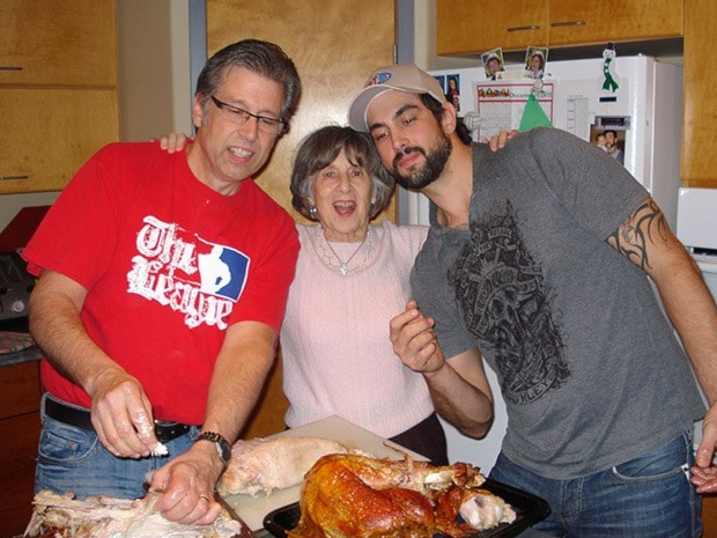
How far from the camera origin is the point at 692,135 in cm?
255

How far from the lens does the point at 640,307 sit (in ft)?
5.50

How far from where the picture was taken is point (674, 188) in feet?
8.80

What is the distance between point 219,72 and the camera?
6.09ft

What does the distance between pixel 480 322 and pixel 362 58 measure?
211 centimetres

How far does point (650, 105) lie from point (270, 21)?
6.08 ft

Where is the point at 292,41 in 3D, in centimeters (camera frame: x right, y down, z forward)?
(-31, -107, 357)

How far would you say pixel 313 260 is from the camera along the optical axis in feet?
7.27

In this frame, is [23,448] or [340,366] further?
[23,448]

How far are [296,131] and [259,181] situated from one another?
30 centimetres

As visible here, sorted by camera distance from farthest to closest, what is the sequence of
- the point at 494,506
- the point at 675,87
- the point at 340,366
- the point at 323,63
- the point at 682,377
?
the point at 323,63 → the point at 675,87 → the point at 340,366 → the point at 682,377 → the point at 494,506

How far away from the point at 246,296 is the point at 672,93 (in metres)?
1.67

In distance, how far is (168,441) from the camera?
181 centimetres

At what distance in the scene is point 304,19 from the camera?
140 inches

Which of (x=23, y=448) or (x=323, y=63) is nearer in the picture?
(x=23, y=448)

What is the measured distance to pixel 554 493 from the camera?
1.70m

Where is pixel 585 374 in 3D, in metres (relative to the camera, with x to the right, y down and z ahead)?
(0.49, 0.23, 1.65)

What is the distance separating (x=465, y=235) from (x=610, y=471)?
62cm

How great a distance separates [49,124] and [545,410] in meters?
2.56

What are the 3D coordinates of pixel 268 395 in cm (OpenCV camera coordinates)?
(-43, 61, 366)

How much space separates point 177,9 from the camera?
11.8 feet

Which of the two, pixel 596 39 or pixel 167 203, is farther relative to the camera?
pixel 596 39

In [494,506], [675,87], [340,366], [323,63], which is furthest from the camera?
[323,63]
